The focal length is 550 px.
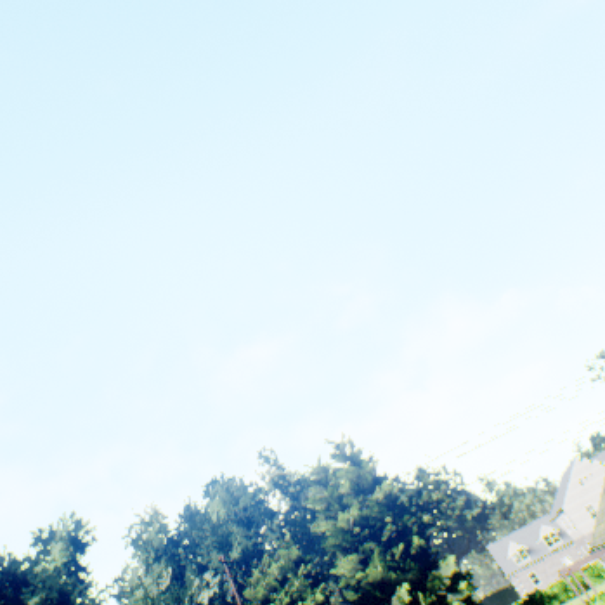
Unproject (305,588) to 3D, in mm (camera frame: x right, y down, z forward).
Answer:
(-370, 28444, 58128)

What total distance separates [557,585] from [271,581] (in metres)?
36.0

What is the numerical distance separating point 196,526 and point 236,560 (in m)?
8.78

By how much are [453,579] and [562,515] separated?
25937 millimetres

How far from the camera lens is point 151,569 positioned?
6518 centimetres

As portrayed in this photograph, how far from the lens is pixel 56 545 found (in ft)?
140

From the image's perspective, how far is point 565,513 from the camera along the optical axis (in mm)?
79403

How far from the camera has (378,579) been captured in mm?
64169

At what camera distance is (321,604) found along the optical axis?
57768 mm

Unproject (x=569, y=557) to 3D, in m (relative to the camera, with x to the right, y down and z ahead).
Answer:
(35.59, 34.79, 85.38)

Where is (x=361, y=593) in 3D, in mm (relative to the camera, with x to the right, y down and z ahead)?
(5547, 31295, 63787)

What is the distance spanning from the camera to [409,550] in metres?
62.7

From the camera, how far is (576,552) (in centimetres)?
8548

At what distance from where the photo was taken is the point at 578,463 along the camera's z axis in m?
80.7

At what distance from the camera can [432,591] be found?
62485 millimetres

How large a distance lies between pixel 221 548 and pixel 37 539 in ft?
73.9

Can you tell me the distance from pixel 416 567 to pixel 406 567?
1.06 meters

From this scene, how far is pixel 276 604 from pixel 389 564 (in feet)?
67.6
